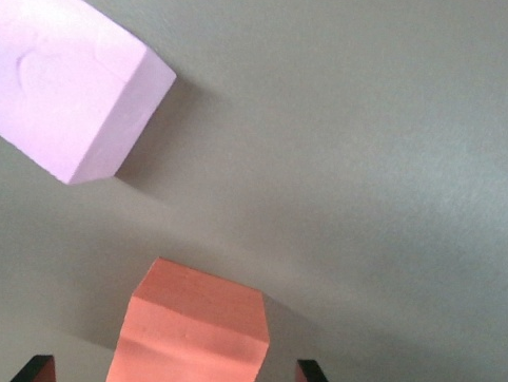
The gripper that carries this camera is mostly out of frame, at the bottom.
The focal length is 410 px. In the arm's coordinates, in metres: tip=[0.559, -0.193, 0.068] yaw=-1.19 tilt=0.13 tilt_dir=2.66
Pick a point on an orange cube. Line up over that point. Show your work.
Orange cube: pixel (189, 354)
Spot straight below the gripper: (180, 364)
Gap right in the picture: about 0.004 m
Gap up in the picture: about 0.005 m
Picture right, in the arm's axes = (cos(yaw), sin(yaw)) = (cos(-1.19), sin(-1.19)) = (0.372, -0.928)
Picture up, in the arm's axes = (-sin(yaw), cos(yaw)) = (0.928, 0.372)
Move = gap right * picture right + gap up * picture up = 0.004 * (0.372, -0.928) + 0.005 * (0.928, 0.372) = (0.006, -0.002) m
Goal = tip + move = (0.559, -0.193) + (0.006, -0.002) = (0.565, -0.195) m
Distance to move = sqrt(0.006^2 + (-0.002)^2) = 0.006 m
Lined up before the move (within 0.02 m)? 0.006 < 0.02, so yes
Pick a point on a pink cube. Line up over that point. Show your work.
Pink cube: pixel (62, 75)
Spot straight below the gripper: (180, 364)
Gap right in the picture: about -0.042 m
Gap up in the picture: about 0.120 m
Picture right, in the arm's axes = (cos(yaw), sin(yaw)) = (cos(-1.19), sin(-1.19)) = (0.372, -0.928)
Picture up, in the arm's axes = (-sin(yaw), cos(yaw)) = (0.928, 0.372)
Move = gap right * picture right + gap up * picture up = -0.042 * (0.372, -0.928) + 0.120 * (0.928, 0.372) = (0.096, 0.084) m
Goal = tip + move = (0.559, -0.193) + (0.096, 0.084) = (0.655, -0.109) m
Distance to move = sqrt(0.096^2 + 0.084^2) = 0.128 m
Lined up before the move (within 0.02 m)? 0.128 >= 0.02, so no
